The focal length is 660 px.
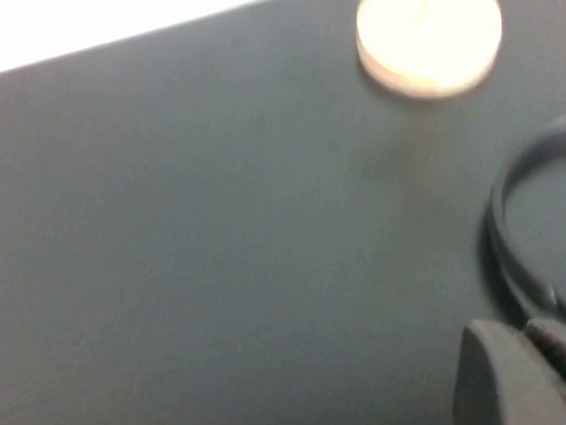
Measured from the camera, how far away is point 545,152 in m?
0.43

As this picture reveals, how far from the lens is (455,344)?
368 mm

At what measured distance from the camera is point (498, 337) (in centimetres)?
11.2

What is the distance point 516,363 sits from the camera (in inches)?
3.94

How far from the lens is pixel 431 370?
360 millimetres

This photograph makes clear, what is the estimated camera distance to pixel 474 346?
11.0 centimetres

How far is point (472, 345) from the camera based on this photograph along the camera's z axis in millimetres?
111

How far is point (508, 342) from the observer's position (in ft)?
0.36
